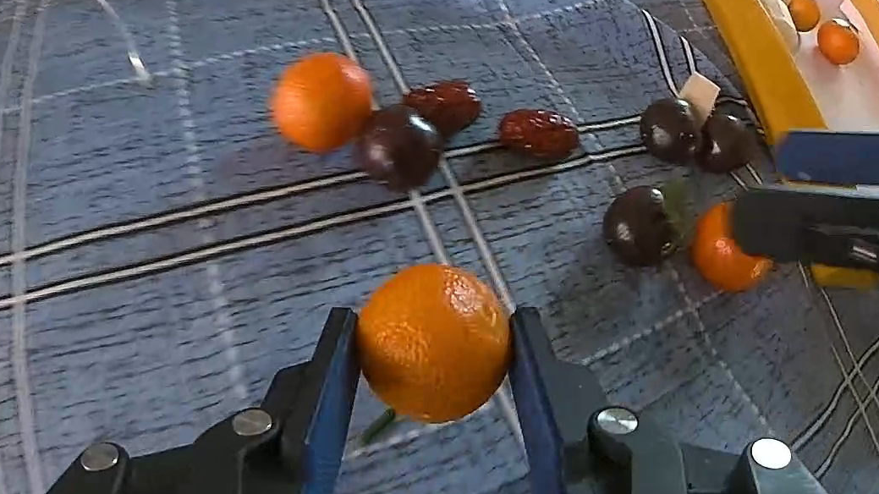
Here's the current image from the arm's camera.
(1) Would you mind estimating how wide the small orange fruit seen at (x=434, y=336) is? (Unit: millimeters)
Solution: approx. 34 mm
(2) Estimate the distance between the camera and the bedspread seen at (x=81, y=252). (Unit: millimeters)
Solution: approx. 139 mm
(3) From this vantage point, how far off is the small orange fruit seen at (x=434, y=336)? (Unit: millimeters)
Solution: approx. 103 mm
